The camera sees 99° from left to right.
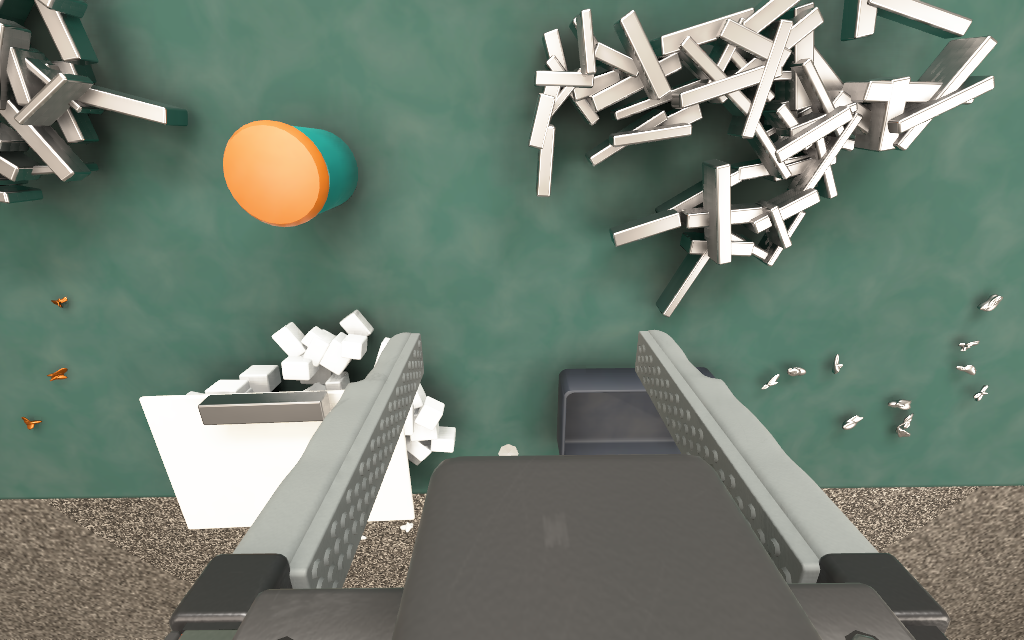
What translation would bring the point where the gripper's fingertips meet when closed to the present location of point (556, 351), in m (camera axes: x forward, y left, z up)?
(0.265, -0.037, -0.019)

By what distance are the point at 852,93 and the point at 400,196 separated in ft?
1.132

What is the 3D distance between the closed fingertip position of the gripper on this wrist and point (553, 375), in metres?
0.280

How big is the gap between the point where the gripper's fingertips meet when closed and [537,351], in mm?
266

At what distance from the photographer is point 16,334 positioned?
0.422 meters

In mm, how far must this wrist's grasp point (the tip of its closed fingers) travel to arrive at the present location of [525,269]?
241

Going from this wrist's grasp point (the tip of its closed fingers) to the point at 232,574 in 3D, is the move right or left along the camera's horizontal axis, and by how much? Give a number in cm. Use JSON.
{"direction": "left", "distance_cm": 5.0}

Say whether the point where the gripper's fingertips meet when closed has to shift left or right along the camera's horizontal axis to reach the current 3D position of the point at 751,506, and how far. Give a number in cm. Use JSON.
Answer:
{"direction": "right", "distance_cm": 4.1}

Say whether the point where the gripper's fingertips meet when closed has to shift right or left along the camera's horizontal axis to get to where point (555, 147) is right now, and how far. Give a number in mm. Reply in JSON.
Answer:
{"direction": "right", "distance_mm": 29}

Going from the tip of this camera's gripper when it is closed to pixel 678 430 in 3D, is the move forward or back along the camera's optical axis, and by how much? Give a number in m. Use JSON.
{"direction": "back", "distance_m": 0.044}

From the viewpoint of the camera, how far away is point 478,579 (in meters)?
0.035

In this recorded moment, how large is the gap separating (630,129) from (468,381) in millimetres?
270

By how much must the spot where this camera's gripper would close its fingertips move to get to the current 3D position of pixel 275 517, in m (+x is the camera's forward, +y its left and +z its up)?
(-0.086, 0.051, -0.025)

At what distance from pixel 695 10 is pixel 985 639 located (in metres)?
2.711

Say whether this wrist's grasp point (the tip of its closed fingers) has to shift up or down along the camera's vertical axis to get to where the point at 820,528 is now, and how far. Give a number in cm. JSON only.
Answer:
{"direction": "down", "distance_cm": 2.5}

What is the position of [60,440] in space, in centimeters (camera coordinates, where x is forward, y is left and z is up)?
(46.8, 47.8, -12.8)

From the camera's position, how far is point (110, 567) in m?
1.573

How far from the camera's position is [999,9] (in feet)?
1.081

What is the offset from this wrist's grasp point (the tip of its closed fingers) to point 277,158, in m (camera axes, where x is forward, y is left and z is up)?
(0.115, 0.157, 0.116)

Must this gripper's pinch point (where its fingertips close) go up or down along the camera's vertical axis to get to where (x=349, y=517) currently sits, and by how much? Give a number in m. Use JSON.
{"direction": "down", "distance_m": 0.029}
